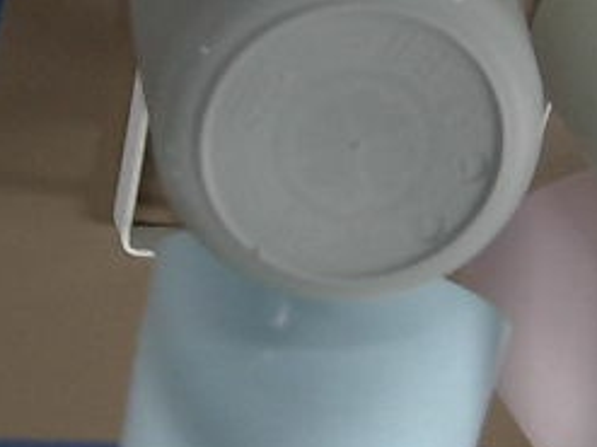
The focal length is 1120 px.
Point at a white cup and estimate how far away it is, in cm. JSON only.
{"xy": [339, 71], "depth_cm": 15.0}
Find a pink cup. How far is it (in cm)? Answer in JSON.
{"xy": [564, 269], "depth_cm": 24.7}
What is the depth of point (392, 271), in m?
0.169
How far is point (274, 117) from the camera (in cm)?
15.1
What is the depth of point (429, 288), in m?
0.187
